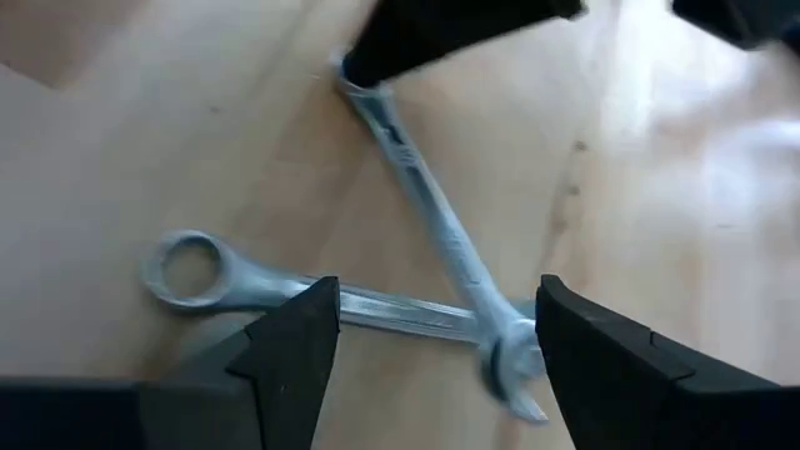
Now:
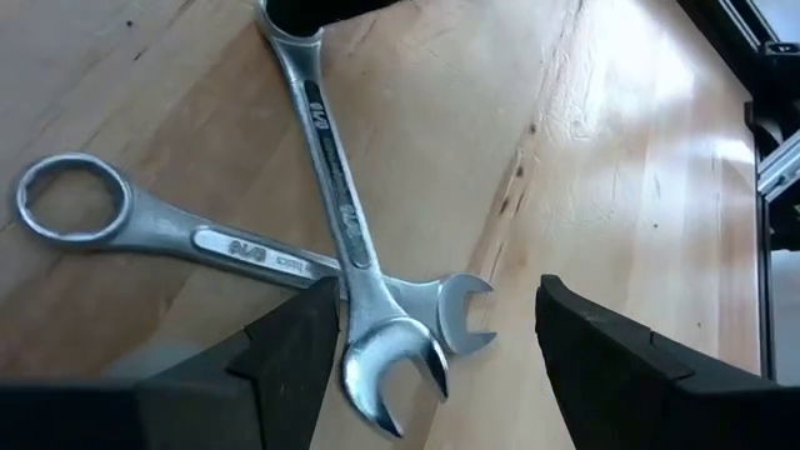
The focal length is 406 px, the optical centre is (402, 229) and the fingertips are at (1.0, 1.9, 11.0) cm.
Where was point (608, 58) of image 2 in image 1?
[650, 62]
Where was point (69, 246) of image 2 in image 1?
[188, 311]
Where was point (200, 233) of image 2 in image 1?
[294, 288]
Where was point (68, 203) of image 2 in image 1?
[184, 273]
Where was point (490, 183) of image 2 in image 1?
[544, 205]
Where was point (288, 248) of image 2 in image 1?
[367, 292]
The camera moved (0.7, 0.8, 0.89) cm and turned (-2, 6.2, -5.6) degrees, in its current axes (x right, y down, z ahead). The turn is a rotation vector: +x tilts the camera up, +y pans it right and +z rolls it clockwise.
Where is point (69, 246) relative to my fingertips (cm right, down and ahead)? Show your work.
Match in image 1: (188, 311)
Lens distortion: small
Without the rotation = (188, 311) rotated by (2, -6.2, 5.6) degrees = (123, 277)
Parallax in x = 123 - 69 = 54 px
Pixels from centre = 123 - 402 = -279 px
Depth = (focal length × move right - pixels from centre × move ahead) / parallax = (406 × 0.7 - (-279) × 0.89) / 54 = (284.2 - (-248.31)) / 54 = 532.51 / 54 = 9.9 cm
Right of the camera = (x - centre x) × depth / focal length = (69 - 402) × 9.9 / 406 = -8.1 cm
Down from the camera = (y - centre y) × depth / focal length = (246 - 229) × 9.9 / 406 = 0.4 cm
Offset = (right, down, depth) - fingertips = (-8.1, 0.4, 9.9) - (1.0, 1.9, 11.0) = (-9.1, -1.5, -1.1) cm
Would closing now pinch that exact spot? no
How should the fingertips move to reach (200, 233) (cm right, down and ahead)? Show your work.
Match in image 1: (294, 288)
Lens distortion: small
Without the rotation = (294, 288) rotated by (2, -6.2, 5.6) degrees = (241, 262)
Parallax in x = 241 - 200 = 41 px
Pixels from centre = 241 - 402 = -161 px
Depth = (focal length × move right - pixels from centre × move ahead) / parallax = (406 × 0.7 - (-161) × 0.89) / 41 = (284.2 - (-143.29)) / 41 = 427.49 / 41 = 10.4 cm
Right of the camera = (x - centre x) × depth / focal length = (200 - 402) × 10.4 / 406 = -5.2 cm
Down from the camera = (y - centre y) × depth / focal length = (233 - 229) × 10.4 / 406 = 0.1 cm
Offset = (right, down, depth) - fingertips = (-5.2, 0.1, 10.4) - (1.0, 1.9, 11.0) = (-6.2, -1.8, -0.6) cm
Would closing now pinch that exact spot? no
